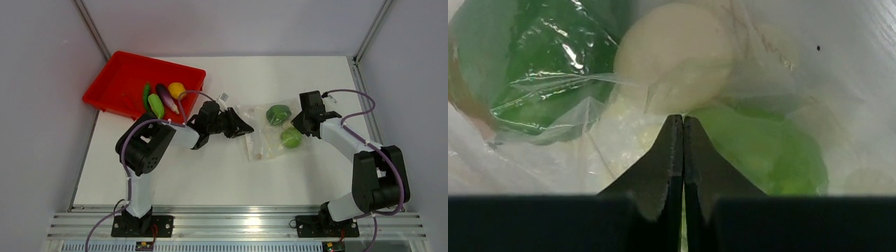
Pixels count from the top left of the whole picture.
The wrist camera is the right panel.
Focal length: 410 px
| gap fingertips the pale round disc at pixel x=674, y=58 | 5 cm |
